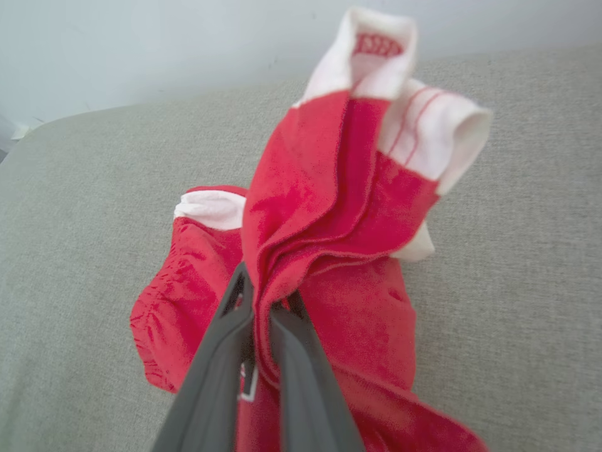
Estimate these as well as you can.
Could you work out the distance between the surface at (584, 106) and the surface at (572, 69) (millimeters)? 41 mm.
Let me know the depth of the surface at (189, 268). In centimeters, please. 17.5 cm.
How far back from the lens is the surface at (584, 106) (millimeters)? 216 mm.
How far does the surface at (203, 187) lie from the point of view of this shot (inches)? 10.0 in.
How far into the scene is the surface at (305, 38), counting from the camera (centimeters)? 48.5 cm.
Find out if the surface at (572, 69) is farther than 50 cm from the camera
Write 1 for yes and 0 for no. 0
